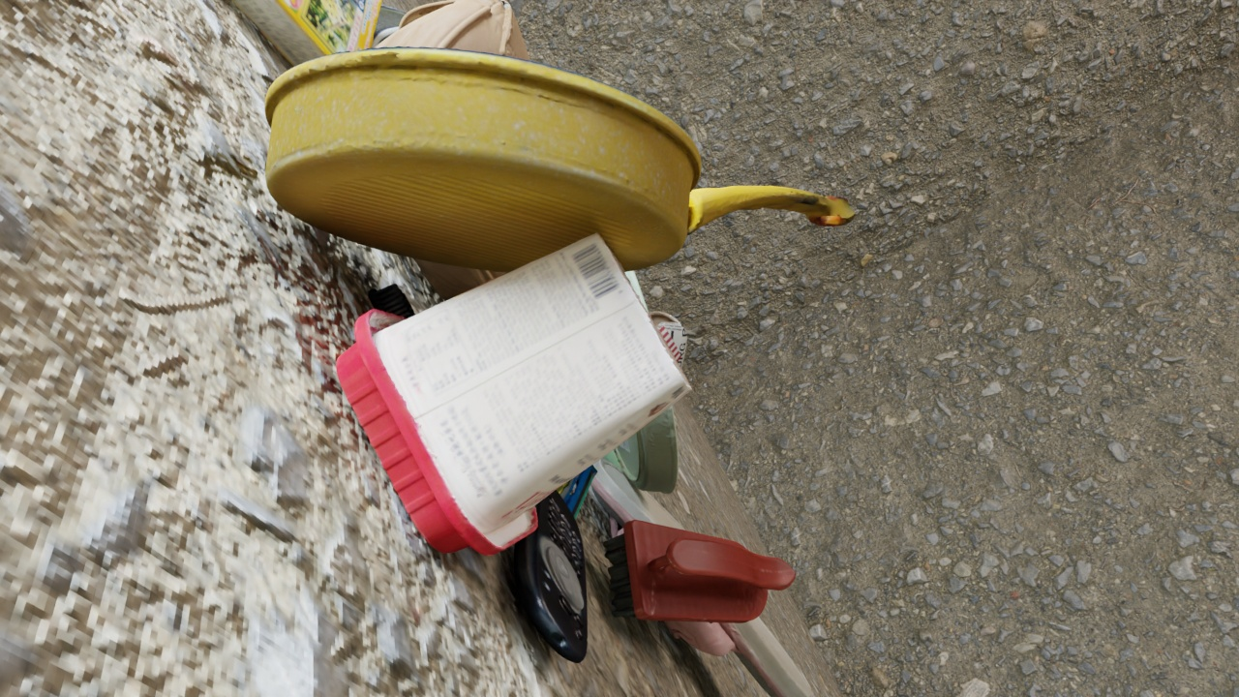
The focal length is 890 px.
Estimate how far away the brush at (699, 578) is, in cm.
60.9
